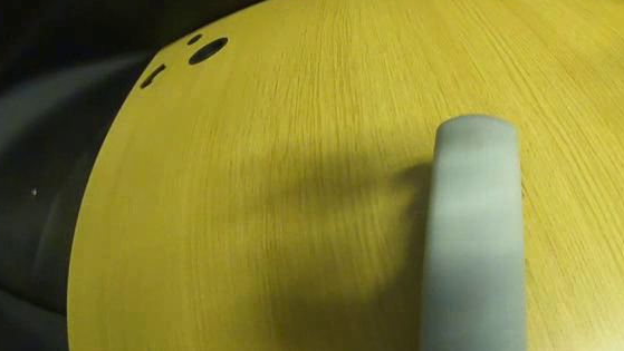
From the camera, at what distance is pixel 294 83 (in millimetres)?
271

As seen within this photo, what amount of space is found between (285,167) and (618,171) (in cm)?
19.4

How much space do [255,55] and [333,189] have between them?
20.3 cm

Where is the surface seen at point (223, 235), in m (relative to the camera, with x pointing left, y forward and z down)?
(0.056, 0.214, 0.037)

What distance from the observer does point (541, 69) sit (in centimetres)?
19.8

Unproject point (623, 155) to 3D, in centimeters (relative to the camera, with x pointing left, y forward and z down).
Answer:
(-16.6, 14.3, -2.4)

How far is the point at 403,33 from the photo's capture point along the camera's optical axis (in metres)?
0.265

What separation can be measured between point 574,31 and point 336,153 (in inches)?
8.56

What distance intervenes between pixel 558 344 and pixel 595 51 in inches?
9.45

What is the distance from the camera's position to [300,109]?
24.8 cm

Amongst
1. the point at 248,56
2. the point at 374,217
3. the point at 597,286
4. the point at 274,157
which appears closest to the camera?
the point at 597,286

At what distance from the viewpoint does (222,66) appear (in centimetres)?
34.0

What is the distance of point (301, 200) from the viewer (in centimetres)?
20.4

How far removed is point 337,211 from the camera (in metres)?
0.190

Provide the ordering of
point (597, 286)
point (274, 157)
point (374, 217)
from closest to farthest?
point (597, 286), point (374, 217), point (274, 157)

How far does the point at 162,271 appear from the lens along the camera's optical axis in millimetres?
222

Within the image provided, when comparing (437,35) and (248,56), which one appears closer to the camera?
(437,35)

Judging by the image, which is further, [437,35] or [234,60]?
[234,60]

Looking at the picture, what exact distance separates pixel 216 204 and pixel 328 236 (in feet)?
0.287

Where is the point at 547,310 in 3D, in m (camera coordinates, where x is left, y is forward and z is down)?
(-0.101, 0.120, 0.066)

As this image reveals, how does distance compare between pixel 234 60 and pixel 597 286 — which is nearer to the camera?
pixel 597 286

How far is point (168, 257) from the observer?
0.738 ft

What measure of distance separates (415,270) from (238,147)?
15.7cm
